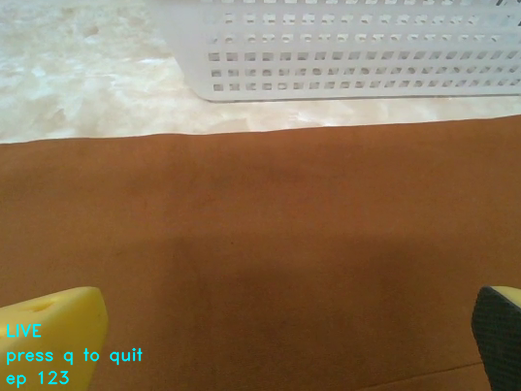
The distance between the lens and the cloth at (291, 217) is 20.8 cm.
